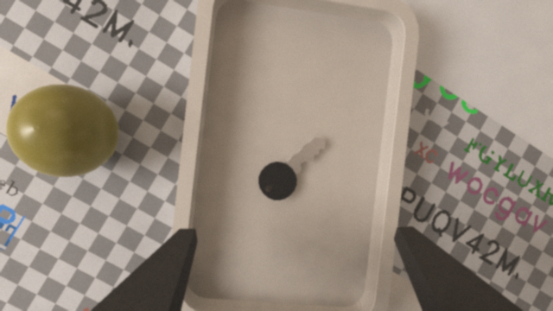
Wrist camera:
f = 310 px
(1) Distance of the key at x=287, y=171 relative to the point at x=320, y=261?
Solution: 0.055 m
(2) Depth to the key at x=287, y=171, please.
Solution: 0.170 m
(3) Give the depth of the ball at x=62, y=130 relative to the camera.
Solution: 0.125 m
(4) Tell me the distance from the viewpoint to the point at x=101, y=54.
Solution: 0.165 m
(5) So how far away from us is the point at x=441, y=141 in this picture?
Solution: 0.186 m
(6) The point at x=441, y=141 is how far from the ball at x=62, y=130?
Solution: 0.195 m
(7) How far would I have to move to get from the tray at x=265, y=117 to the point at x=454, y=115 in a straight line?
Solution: 0.114 m
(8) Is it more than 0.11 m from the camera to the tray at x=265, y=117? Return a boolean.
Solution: True
